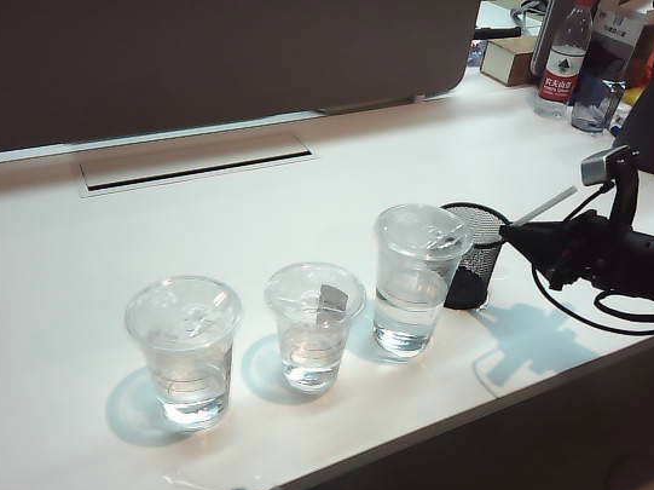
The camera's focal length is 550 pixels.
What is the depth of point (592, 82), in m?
1.072
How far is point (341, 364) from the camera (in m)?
0.592
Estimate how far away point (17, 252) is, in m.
0.715
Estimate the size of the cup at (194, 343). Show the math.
Physical span: about 13.6 cm
Endpoints: (167, 279), (224, 410)
Span in pixels = sqrt((224 - 167)^2 + (410 - 279)^2) = 143 px
